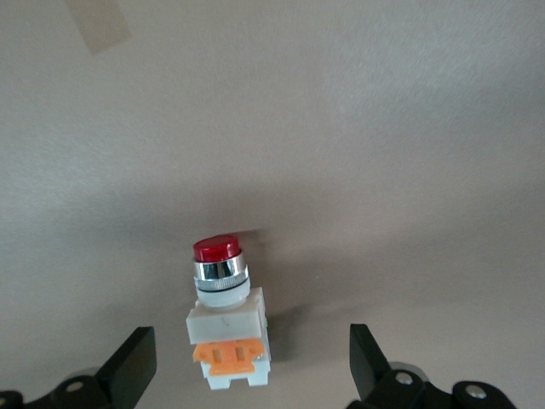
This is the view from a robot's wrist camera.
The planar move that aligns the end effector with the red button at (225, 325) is 1.5 cm to the left and 0.4 cm up.
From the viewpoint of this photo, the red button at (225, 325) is 16.4 cm away.
